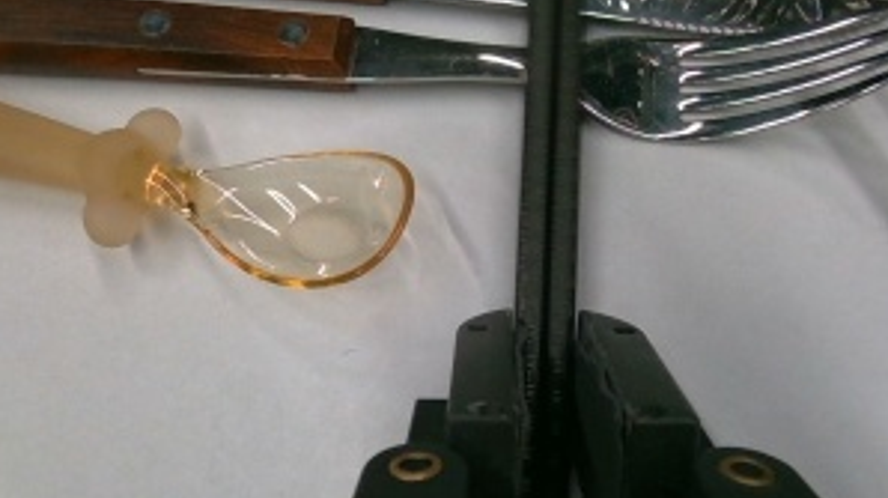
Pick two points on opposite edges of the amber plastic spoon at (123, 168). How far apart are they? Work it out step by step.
Real span ≈ 2.3 cm
Opposite edges: (108, 245), (133, 119)
Span in the image = √((133 - 108)² + (245 - 119)²) = 128 px
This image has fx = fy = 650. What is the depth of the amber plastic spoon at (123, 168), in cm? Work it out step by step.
Depth = focal length · real span / span in the image = 650 · 2.3 / 128 = 11.7 cm
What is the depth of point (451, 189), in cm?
12.2
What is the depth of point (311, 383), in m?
0.111
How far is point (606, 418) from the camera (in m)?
0.074
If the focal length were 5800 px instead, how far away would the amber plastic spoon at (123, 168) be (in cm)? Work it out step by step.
Depth = focal length · real span / span in the image = 5800 · 2.3 / 128 = 104.2 cm
